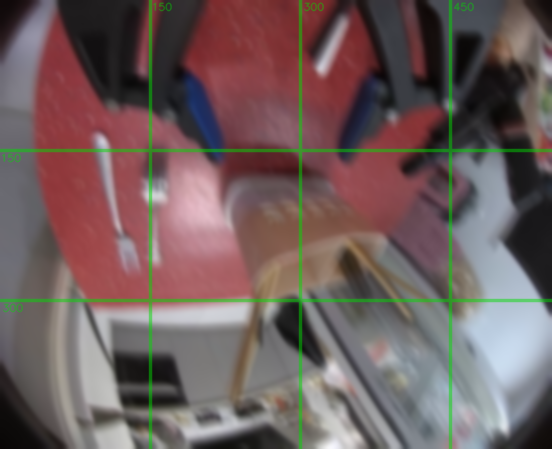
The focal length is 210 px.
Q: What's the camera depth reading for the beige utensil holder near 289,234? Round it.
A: Approximately 18 cm.
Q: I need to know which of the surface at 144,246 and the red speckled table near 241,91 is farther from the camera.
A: I think the surface at 144,246.
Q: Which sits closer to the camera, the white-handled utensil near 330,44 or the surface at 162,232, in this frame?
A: The white-handled utensil near 330,44, it seems.
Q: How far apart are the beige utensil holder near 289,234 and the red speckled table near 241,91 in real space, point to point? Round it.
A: roughly 15 cm
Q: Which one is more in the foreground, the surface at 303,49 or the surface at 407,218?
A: The surface at 303,49.
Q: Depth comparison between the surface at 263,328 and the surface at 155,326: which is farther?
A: The surface at 263,328 is further away.
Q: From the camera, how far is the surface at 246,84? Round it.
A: The camera is 18 cm from the surface at 246,84.
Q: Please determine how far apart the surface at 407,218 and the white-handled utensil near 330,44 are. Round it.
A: Somewhere around 150 cm.
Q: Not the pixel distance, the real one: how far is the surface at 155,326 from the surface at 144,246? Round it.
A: Looks like 165 cm.
